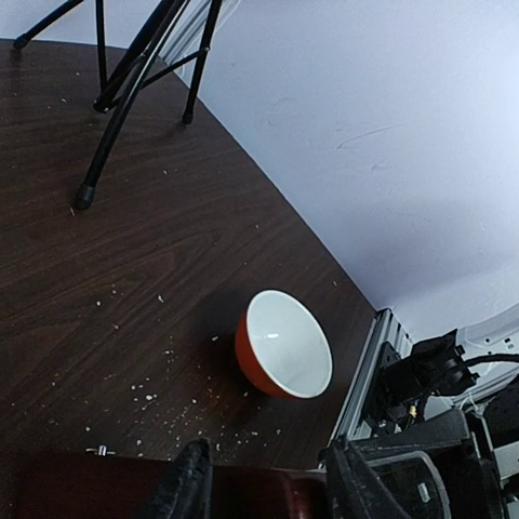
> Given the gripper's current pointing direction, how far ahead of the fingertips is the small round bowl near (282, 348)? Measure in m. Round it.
roughly 0.26 m
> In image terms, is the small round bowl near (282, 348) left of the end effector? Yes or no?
no
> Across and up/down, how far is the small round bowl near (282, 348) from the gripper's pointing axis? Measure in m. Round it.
0.01 m to the right; 0.16 m down
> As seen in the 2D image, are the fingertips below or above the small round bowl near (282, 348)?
below
